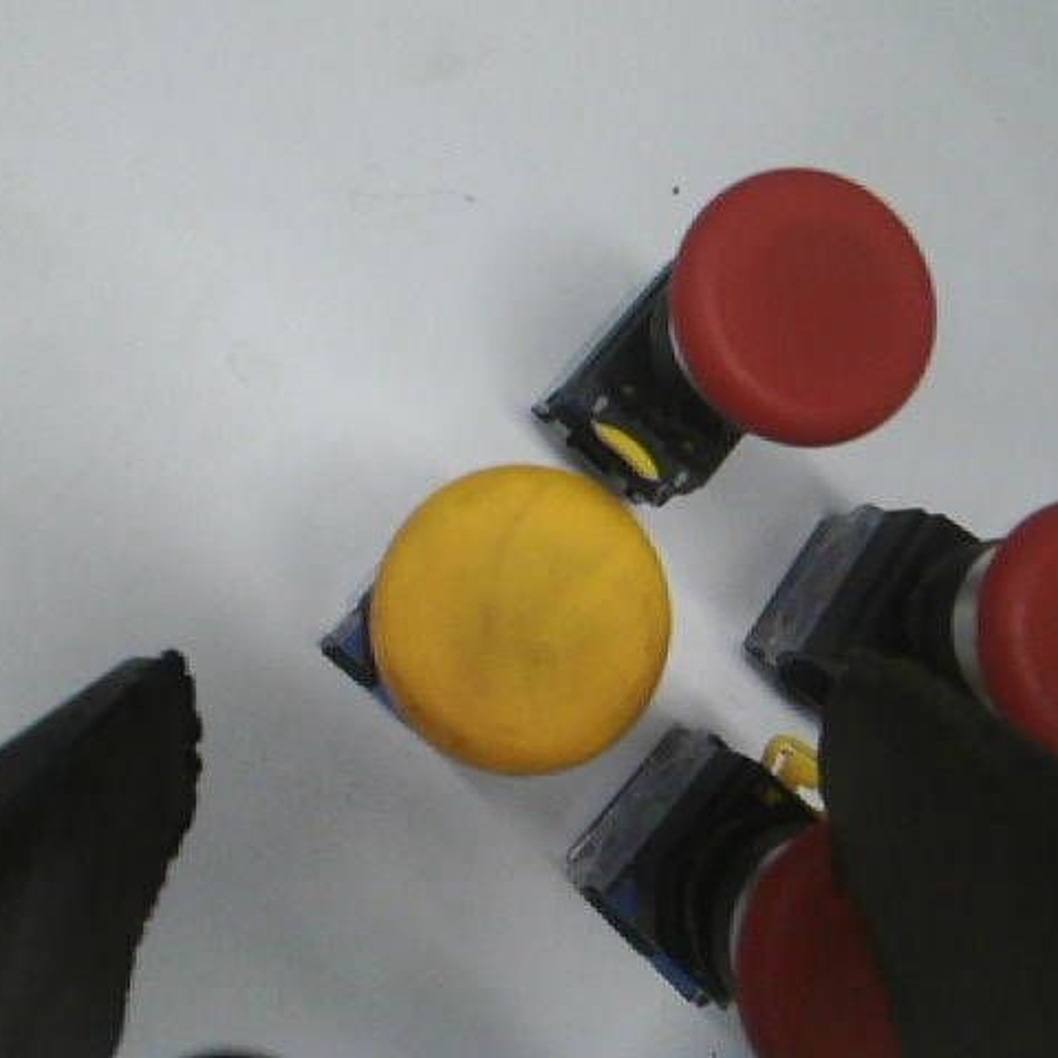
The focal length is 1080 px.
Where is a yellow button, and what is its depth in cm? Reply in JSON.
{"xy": [521, 600], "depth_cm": 13.3}
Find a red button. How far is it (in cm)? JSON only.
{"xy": [801, 281], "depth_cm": 14.7}
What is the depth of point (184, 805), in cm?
11.7
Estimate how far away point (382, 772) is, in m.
0.199
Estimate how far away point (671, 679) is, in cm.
21.4
